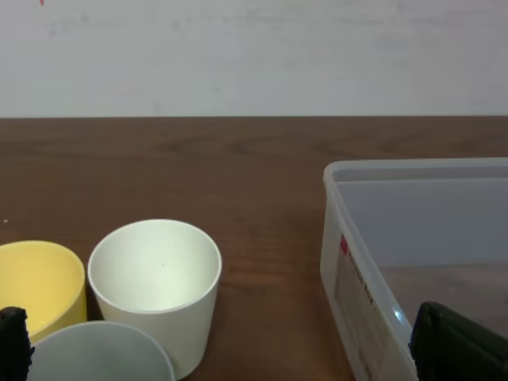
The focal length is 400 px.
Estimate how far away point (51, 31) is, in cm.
53.8
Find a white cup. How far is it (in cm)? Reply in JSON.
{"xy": [153, 271], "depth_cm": 27.8}
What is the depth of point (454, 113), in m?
0.606
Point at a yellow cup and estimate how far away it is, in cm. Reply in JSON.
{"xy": [25, 275], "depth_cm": 25.2}
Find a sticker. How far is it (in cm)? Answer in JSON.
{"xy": [367, 329], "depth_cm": 22.3}
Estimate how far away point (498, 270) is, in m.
0.346
